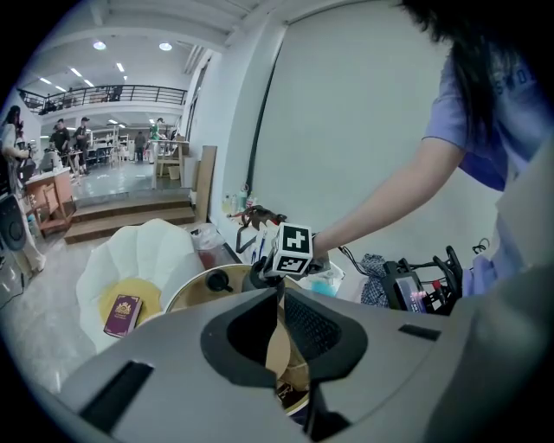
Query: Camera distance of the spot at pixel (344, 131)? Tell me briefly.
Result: From the lens, the spot at pixel (344, 131) is about 57.0 cm away.
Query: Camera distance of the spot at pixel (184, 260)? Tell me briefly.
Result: From the lens, the spot at pixel (184, 260) is about 57.4 cm away.
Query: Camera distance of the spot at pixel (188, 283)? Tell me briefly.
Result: From the lens, the spot at pixel (188, 283) is about 44.4 cm away.
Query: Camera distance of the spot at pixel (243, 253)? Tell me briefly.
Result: From the lens, the spot at pixel (243, 253) is about 107.8 cm away.
